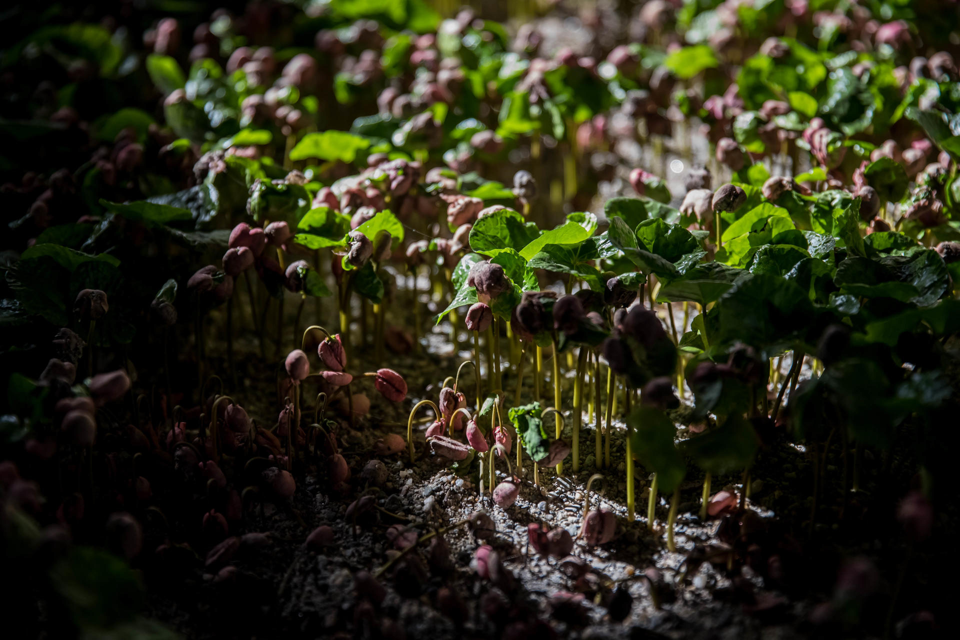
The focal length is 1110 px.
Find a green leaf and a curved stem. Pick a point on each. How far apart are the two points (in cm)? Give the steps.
Green leaf: at (897, 276), depth ≈ 37.0 cm
Curved stem: at (557, 395), depth ≈ 40.1 cm
Difference across the image ≈ 11.9 cm
Depth difference = 40.1 - 37.0 = 3.1 cm
Straight-line distance = sqrt(difference across the image^2 + depth difference^2) = sqrt(11.9^2 + 3.1^2) = 12.3 cm
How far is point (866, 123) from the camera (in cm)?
49.5
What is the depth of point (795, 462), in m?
0.395
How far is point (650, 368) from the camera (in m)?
0.346
